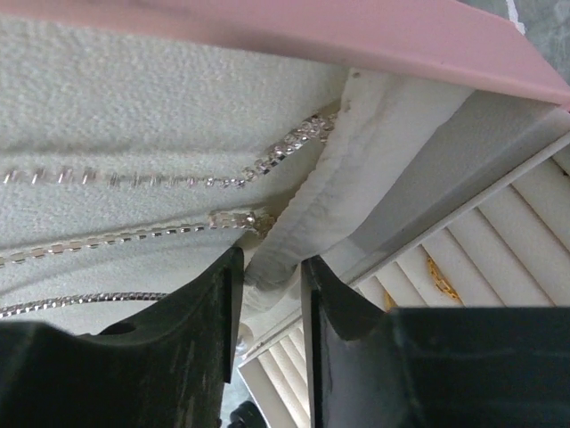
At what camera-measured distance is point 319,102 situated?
0.09m

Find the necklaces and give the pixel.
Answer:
(108, 178)

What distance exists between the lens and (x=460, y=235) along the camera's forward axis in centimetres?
13.5

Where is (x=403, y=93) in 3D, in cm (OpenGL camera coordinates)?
(2.6, 2.7, -8.5)

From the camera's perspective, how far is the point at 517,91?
0.258 ft

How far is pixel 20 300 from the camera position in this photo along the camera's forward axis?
113mm

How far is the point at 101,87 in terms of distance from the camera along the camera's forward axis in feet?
0.20

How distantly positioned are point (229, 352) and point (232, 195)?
0.04 metres

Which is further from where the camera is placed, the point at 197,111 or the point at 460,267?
the point at 460,267

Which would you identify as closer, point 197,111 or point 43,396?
point 43,396

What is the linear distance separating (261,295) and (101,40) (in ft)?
0.37

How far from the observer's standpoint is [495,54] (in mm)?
79

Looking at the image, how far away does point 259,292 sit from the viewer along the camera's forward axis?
150 mm

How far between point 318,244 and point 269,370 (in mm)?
151

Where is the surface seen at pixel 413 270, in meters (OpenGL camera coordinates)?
(0.051, -0.022, -0.152)

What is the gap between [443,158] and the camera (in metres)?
0.12

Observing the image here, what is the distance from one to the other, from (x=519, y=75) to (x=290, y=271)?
9.0cm
